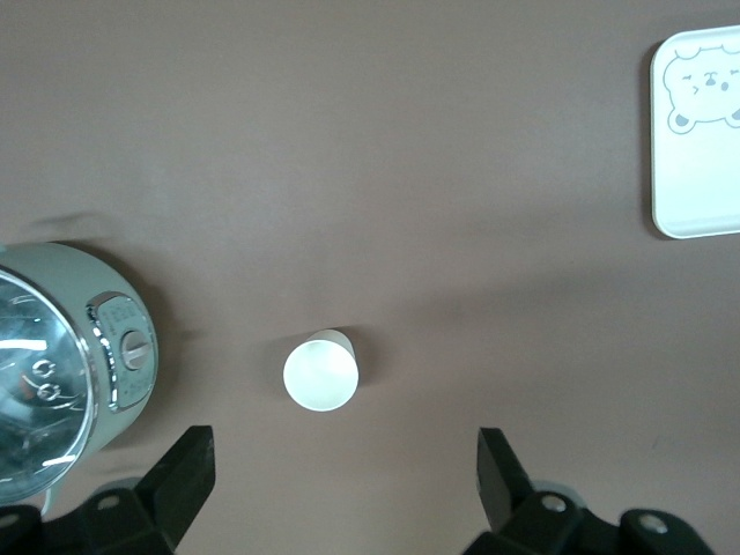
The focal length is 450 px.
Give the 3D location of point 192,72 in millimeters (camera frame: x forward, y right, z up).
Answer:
(495, -202, 234)

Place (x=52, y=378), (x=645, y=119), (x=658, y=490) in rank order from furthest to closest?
(x=658, y=490), (x=645, y=119), (x=52, y=378)

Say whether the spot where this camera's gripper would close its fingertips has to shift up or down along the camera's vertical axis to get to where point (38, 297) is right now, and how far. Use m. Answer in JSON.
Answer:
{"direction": "up", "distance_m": 0.049}

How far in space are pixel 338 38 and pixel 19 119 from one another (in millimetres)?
373

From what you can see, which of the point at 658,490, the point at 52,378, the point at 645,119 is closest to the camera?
the point at 52,378

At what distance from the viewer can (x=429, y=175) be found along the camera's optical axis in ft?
1.676

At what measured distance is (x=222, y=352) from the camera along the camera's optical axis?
0.546m

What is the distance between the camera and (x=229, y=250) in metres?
0.526

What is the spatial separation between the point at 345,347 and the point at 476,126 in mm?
285

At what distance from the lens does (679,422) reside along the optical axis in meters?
0.554

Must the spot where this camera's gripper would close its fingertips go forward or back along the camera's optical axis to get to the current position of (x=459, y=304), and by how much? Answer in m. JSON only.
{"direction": "forward", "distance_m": 0.369}

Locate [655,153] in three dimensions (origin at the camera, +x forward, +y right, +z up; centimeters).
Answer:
(50.0, 31.6, 14.5)

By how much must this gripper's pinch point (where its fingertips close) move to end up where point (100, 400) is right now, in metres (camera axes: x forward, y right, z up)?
(0.256, -0.249, -0.050)

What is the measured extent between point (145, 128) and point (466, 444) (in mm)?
536

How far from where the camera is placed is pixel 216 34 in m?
0.489

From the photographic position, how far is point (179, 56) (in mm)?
493

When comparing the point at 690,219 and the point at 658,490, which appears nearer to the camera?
the point at 690,219

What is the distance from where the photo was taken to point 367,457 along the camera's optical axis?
1.855ft

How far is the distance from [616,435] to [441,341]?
255mm

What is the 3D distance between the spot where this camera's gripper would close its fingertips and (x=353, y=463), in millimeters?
436

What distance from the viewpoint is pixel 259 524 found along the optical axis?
58.2cm

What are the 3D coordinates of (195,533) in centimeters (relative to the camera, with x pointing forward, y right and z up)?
(58.5, -23.4, -33.1)

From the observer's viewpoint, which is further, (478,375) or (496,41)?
(478,375)

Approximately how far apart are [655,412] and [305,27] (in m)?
0.615

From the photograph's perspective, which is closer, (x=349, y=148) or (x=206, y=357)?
(x=349, y=148)

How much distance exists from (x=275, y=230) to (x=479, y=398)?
12.55 inches

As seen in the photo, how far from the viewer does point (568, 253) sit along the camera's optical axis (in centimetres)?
52.3
